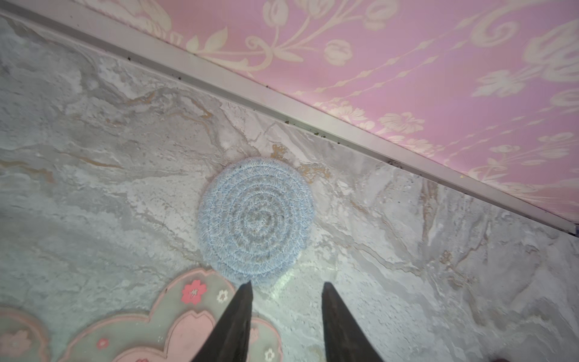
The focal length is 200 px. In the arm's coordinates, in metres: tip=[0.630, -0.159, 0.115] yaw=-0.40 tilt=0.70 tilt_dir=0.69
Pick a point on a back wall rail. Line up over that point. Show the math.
Back wall rail: at (282, 103)
Where the gripper would land: (247, 255)
Offset right in the picture ~ 0.039 m
Offset up in the picture ~ 0.145 m
Picture right, in the arm's axes = (cos(yaw), sin(yaw)) = (cos(-0.40), sin(-0.40)) = (0.921, -0.389)
Picture up, in the arm's axes = (-sin(yaw), cos(yaw)) = (0.389, 0.921)
Move = offset right * picture right + offset up * picture up = 0.039 * (0.921, -0.389) + 0.145 * (0.389, 0.921) = (0.092, 0.118) m
Target = tip + move = (0.630, -0.159) + (0.092, 0.118) = (0.722, -0.041) m
Distance to move = sqrt(0.092**2 + 0.118**2) = 0.150 m
Already lined up (within 0.02 m)? 0.150 >= 0.02, so no
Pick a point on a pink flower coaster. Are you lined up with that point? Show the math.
Pink flower coaster: at (188, 320)
Where the gripper would land: (247, 255)
Offset right in the picture ~ -0.044 m
Offset up in the picture ~ -0.044 m
Picture right, in the arm's axes = (cos(yaw), sin(yaw)) = (cos(-0.40), sin(-0.40)) = (0.921, -0.389)
Picture up, in the arm's axes = (-sin(yaw), cos(yaw)) = (0.389, 0.921)
Move = offset right * picture right + offset up * picture up = -0.044 * (0.921, -0.389) + (-0.044) * (0.389, 0.921) = (-0.058, -0.023) m
Target = tip + move = (0.630, -0.159) + (-0.058, -0.023) = (0.572, -0.182) m
Distance to move = sqrt((-0.058)**2 + (-0.023)**2) = 0.062 m
Lined up (within 0.02 m)? 0.062 >= 0.02, so no
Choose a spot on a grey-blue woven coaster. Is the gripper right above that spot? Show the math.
Grey-blue woven coaster: at (256, 219)
Where the gripper would land: (247, 255)
Offset right in the picture ~ 0.008 m
Offset up in the picture ~ 0.028 m
Picture right, in the arm's axes = (cos(yaw), sin(yaw)) = (cos(-0.40), sin(-0.40)) = (0.921, -0.389)
Picture up, in the arm's axes = (-sin(yaw), cos(yaw)) = (0.389, 0.921)
Move = offset right * picture right + offset up * picture up = 0.008 * (0.921, -0.389) + 0.028 * (0.389, 0.921) = (0.018, 0.023) m
Target = tip + move = (0.630, -0.159) + (0.018, 0.023) = (0.648, -0.136) m
Distance to move = sqrt(0.018**2 + 0.023**2) = 0.029 m
Lined up (within 0.02 m)? 0.029 >= 0.02, so no
